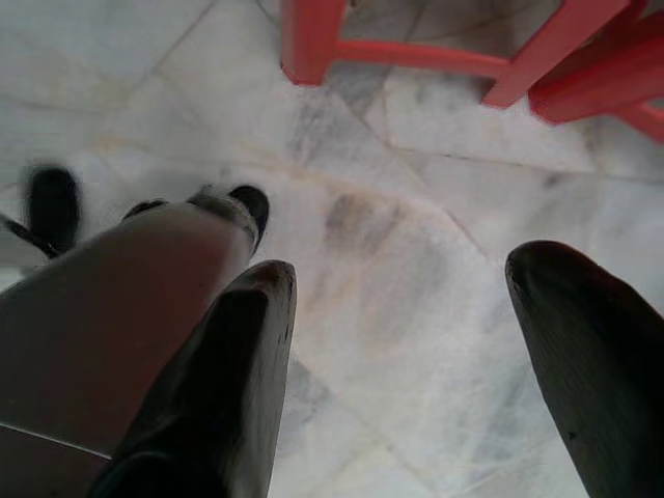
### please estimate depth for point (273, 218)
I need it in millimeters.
630

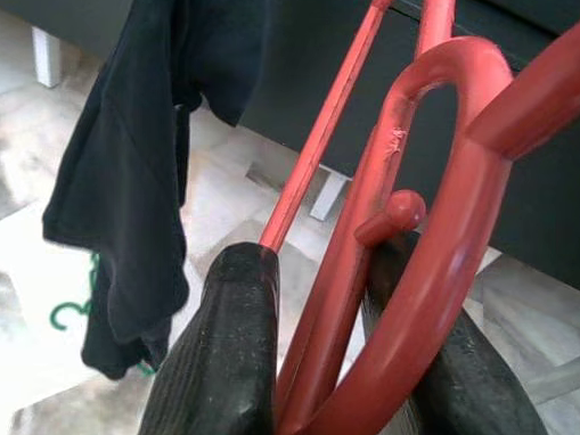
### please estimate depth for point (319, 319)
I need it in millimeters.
82

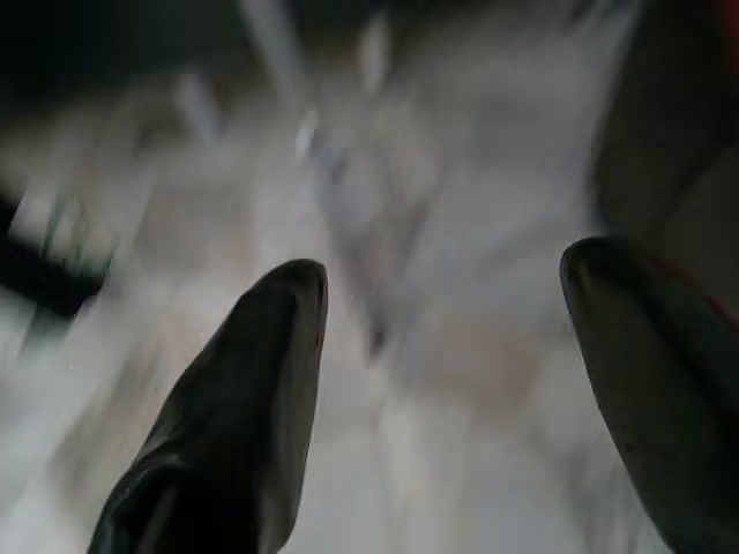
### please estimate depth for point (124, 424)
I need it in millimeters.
794

